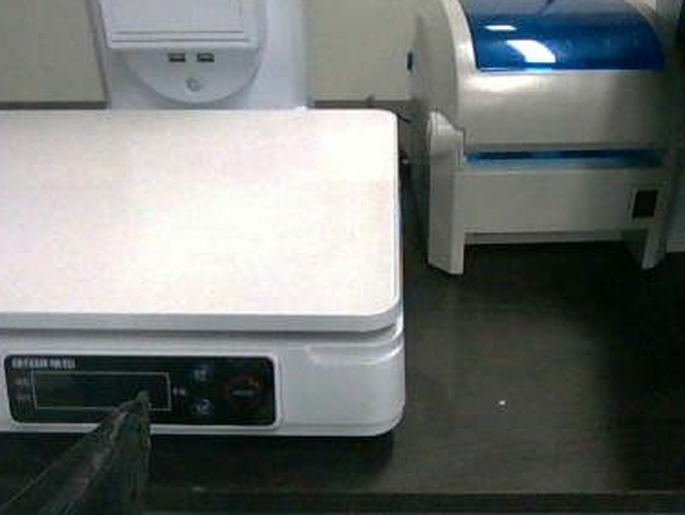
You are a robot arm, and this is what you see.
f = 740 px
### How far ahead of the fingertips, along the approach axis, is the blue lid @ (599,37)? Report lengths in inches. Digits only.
16

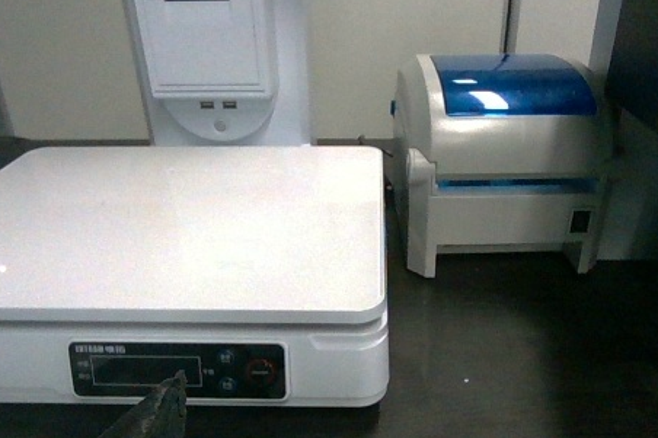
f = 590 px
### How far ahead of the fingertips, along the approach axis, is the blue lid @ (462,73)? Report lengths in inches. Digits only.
17

